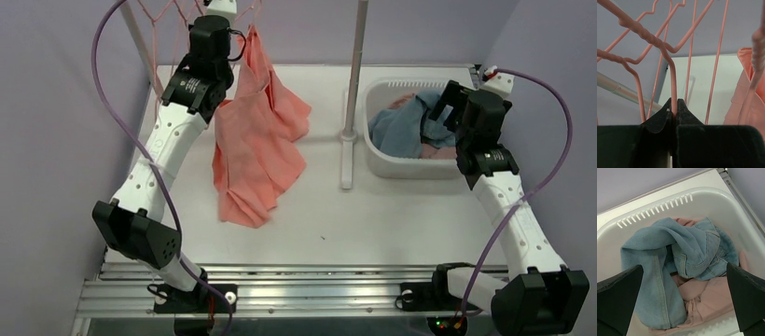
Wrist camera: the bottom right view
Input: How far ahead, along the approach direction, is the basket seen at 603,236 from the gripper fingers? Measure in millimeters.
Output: Looking down the gripper's axis, the fingertips are behind the basket seen at 603,236 by 146 millimeters.
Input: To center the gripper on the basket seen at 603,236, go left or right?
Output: The lateral correction needed for the basket seen at 603,236 is to the left.
